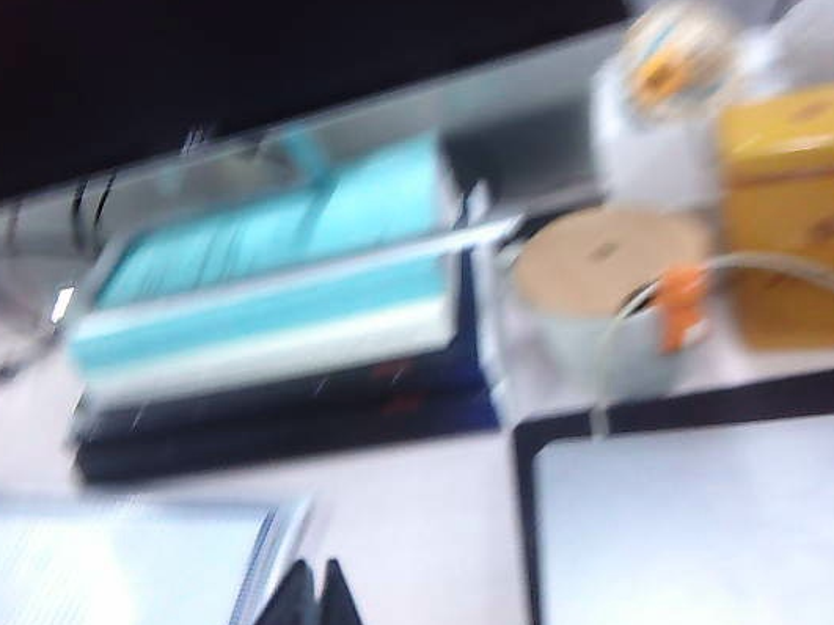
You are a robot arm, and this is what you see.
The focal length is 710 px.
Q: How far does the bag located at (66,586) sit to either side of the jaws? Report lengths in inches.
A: left: 7.3
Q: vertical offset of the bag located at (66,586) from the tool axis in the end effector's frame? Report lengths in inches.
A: down: 11.3
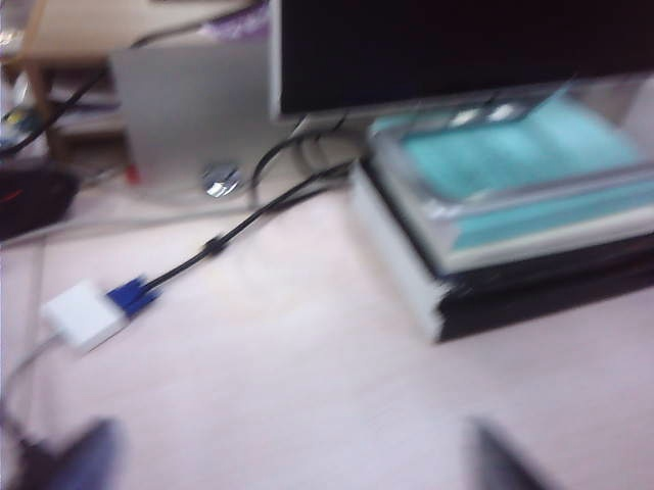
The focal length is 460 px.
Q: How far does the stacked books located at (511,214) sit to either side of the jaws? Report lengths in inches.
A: right: 6.2
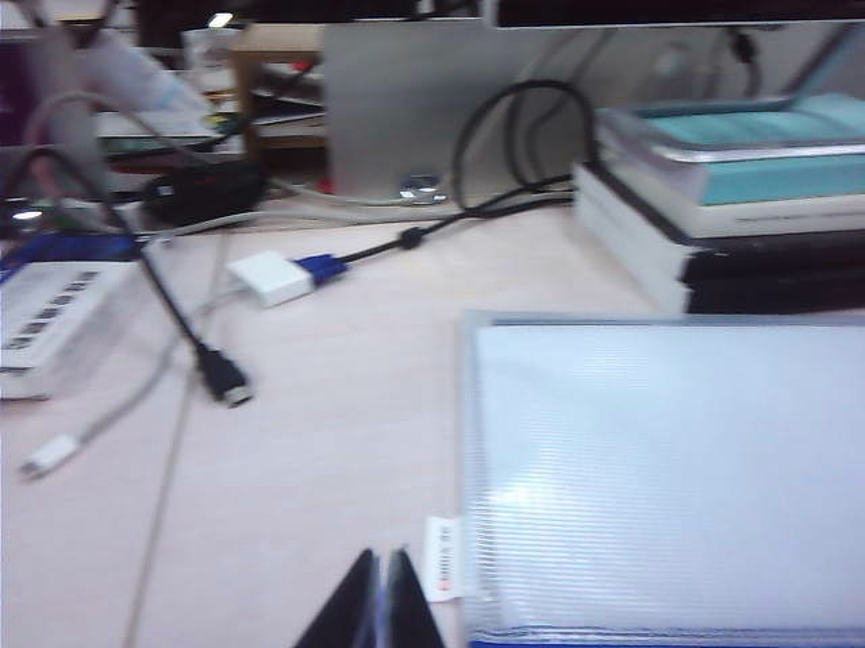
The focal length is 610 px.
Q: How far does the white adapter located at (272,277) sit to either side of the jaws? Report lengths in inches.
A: left: 4.8
